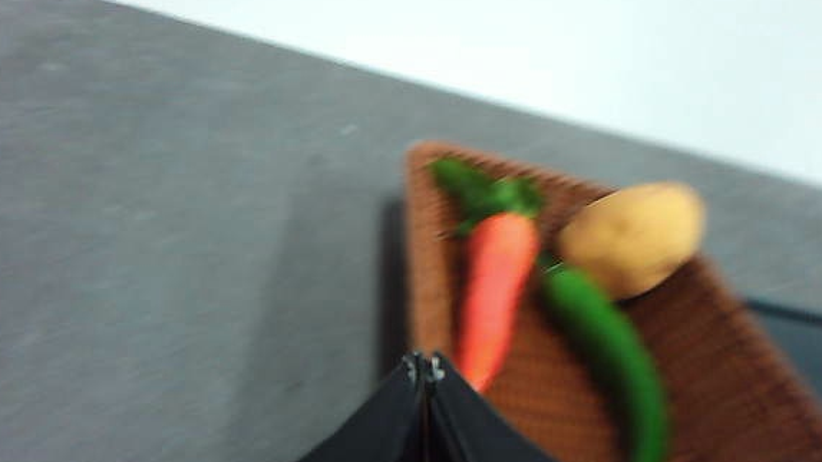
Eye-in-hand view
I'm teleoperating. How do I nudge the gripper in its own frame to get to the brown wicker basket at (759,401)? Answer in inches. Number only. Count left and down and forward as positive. -6.5, +4.6, +6.7
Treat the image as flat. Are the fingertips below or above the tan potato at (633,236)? below
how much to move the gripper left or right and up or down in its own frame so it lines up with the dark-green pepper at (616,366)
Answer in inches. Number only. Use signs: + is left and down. -3.9, +4.3
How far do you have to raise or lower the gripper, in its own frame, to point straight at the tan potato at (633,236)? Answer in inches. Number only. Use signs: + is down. +2.5
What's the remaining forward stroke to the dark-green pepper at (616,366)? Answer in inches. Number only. 7.6
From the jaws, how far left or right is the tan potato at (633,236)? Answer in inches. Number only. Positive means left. -4.9
